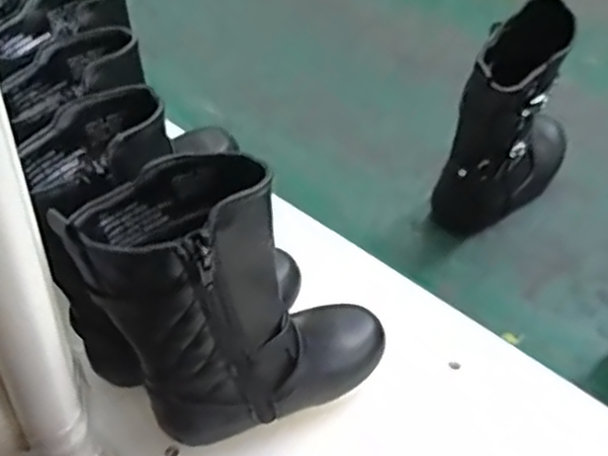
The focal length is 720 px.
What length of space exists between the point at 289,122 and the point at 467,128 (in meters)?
0.24

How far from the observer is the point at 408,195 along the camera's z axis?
674 mm

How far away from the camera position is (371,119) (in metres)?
0.75

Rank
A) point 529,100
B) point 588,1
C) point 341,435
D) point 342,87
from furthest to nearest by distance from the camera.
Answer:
point 588,1 > point 342,87 > point 529,100 > point 341,435

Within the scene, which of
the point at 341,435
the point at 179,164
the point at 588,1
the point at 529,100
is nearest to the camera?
the point at 179,164

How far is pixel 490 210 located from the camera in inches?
24.98

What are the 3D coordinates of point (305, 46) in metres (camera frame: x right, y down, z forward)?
(0.000, -0.202, 0.840)

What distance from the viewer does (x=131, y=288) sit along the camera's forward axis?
0.33 meters

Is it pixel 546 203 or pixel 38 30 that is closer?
pixel 38 30

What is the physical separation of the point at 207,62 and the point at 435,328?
43.0cm

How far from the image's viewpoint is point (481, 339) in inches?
20.03

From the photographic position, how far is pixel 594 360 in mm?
561

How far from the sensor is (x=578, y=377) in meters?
0.55

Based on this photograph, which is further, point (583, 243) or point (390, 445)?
point (583, 243)

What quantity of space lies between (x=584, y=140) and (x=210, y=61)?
1.262 ft

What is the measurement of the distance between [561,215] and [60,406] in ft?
1.57

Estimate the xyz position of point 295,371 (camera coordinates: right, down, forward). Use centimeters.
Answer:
(-0.5, 8.2, 41.0)

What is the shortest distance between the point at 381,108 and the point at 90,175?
0.48m

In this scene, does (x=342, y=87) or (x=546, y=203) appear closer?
(x=546, y=203)

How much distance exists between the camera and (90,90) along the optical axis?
380 millimetres

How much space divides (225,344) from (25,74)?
190mm

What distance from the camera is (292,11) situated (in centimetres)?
88.8

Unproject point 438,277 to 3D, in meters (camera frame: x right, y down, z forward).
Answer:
(0.108, 0.041, 0.603)
